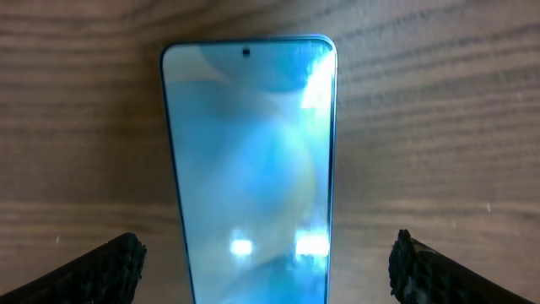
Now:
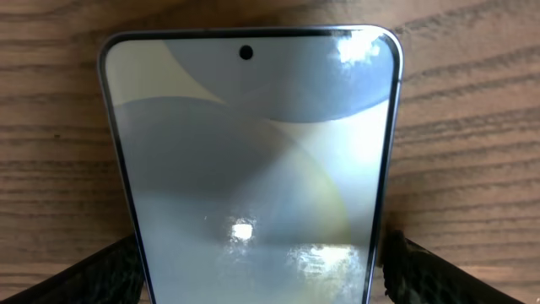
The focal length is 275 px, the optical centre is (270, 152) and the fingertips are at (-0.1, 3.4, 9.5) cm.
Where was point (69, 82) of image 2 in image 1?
[136, 73]
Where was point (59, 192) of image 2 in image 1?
[123, 150]
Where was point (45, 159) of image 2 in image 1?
[116, 126]
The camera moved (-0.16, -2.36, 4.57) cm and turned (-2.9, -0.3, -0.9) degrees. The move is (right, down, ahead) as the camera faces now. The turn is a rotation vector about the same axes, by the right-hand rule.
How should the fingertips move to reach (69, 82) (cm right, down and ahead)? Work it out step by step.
Same point in image 1: (136, 73)
Lens distortion: small
Without the rotation = (136, 73) rotated by (2.9, 0.3, 0.9) degrees = (137, 56)
Disparity in x = 137 − 69 = 68 px
Pixels from centre = 137 − 270 = -133 px
Depth = (focal length × move right − pixels from centre × move ahead) / disparity = (275 × (-0.16) − (-133) × 4.57) / 68 = (-44 − (-607.81)) / 68 = 563.81 / 68 = 8.3 cm
Right of the camera = (x − centre x) × depth / focal length = (69 − 270) × 8.3 / 275 = -6.1 cm
Down from the camera = (y − centre y) × depth / focal length = (82 − 152) × 8.3 / 275 = -2.1 cm
Offset = (right, down, depth) − fingertips = (-6.1, -2.1, 8.3) − (-0.1, 3.4, 9.5) = (-6.0, -5.5, -1.2) cm
Between the fingers? no
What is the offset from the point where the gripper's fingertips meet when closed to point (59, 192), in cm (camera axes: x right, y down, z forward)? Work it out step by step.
Same point in image 1: (123, 150)
Lens distortion: small
Without the rotation = (123, 150) rotated by (2.9, 0.3, 0.9) degrees = (125, 134)
Disparity in x = 125 − 59 = 66 px
Pixels from centre = 125 − 270 = -145 px
Depth = (focal length × move right − pixels from centre × move ahead) / disparity = (275 × (-0.16) − (-145) × 4.57) / 66 = (-44 − (-662.65)) / 66 = 618.65 / 66 = 9.4 cm
Right of the camera = (x − centre x) × depth / focal length = (59 − 270) × 9.4 / 275 = -7.2 cm
Down from the camera = (y − centre y) × depth / focal length = (192 − 152) × 9.4 / 275 = 1.4 cm
Offset = (right, down, depth) − fingertips = (-7.2, 1.4, 9.4) − (-0.1, 3.4, 9.5) = (-7.1, -2.0, -0.1) cm
Between the fingers? no
